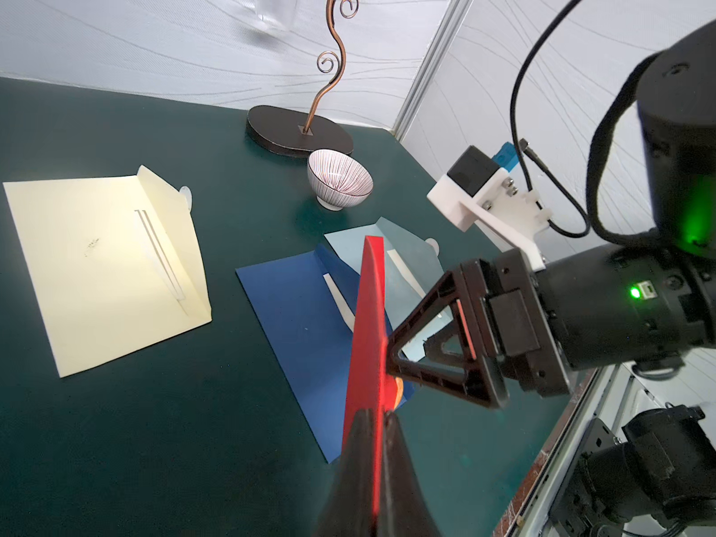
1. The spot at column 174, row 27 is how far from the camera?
Approximately 0.466 m.
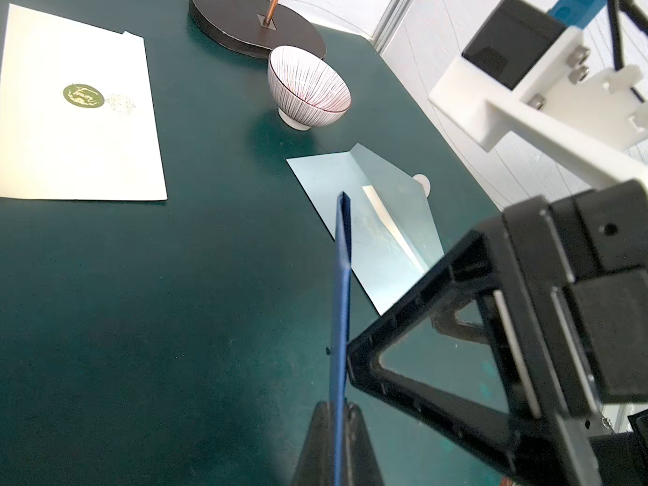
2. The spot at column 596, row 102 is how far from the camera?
Approximately 0.106 m.
